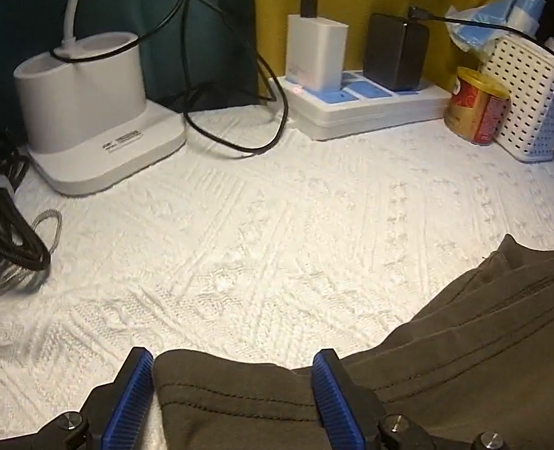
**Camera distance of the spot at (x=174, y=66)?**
0.241 m

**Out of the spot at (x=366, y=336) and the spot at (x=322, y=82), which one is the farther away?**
the spot at (x=322, y=82)

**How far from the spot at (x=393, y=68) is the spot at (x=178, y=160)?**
0.199 m

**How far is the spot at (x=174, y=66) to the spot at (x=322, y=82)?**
0.117 m

